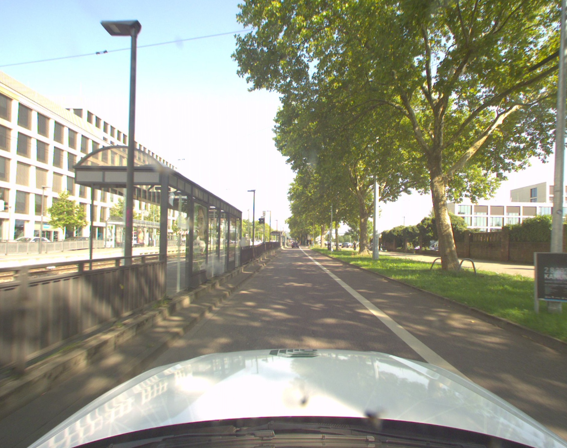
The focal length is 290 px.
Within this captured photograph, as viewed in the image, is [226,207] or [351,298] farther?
[226,207]

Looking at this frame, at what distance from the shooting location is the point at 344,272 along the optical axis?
13681 millimetres

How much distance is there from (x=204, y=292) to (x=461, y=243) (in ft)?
88.3

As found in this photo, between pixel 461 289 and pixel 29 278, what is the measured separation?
11308 mm

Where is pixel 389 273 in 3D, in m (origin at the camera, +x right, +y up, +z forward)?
(4.28, -1.99, 11.64)

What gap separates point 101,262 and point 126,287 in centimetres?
1484

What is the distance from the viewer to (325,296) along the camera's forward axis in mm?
7626

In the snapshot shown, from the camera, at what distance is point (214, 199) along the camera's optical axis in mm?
9212

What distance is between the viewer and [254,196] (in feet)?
65.7

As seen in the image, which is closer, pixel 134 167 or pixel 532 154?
pixel 134 167

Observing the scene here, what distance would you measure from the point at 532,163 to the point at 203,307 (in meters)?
21.0

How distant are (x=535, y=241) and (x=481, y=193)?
7.64 m

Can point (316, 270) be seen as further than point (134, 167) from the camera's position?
Yes

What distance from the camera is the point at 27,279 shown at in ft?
23.9

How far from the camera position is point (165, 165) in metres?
5.74

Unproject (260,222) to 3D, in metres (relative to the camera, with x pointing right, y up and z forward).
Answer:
(-2.17, 0.06, 27.90)

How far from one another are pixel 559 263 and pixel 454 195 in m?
22.4

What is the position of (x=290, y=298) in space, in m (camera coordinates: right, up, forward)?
(0.19, -1.90, 7.43)

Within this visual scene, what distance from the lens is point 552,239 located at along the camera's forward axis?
550 cm

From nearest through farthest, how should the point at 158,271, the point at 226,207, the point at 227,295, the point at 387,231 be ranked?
the point at 158,271 < the point at 227,295 < the point at 226,207 < the point at 387,231

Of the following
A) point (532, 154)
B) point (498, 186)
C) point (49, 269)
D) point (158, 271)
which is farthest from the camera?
point (498, 186)

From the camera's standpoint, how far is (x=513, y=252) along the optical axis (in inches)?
808

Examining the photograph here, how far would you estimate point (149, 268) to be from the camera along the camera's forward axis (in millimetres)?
4942
